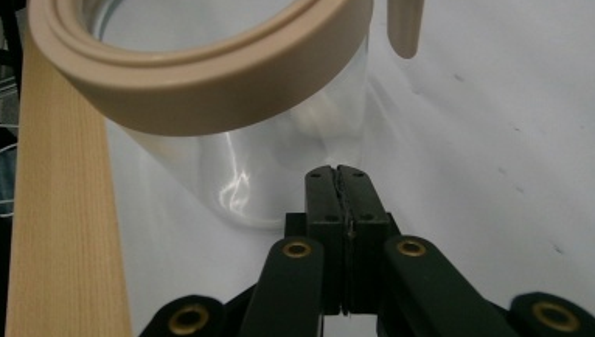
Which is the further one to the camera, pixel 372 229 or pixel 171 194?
pixel 171 194

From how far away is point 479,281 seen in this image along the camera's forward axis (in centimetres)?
12.2

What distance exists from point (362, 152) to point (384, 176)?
0.047 ft

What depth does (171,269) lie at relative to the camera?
0.460 feet

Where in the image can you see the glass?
(272,176)

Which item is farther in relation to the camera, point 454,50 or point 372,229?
point 454,50

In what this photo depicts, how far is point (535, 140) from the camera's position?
0.143 m

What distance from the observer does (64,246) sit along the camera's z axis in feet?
0.537

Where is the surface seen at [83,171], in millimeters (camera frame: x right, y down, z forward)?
(-116, 2, 184)

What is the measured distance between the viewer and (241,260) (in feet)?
0.452

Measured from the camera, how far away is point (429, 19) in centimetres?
18.2

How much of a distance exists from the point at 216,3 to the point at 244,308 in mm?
206

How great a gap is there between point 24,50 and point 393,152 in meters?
0.270

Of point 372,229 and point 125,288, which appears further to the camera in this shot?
point 125,288

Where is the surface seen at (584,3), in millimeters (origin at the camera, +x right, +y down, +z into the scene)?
(151, -86, 173)

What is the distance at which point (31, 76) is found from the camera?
9.06 inches

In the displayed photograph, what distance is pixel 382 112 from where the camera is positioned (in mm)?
160

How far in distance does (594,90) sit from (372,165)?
0.353 feet
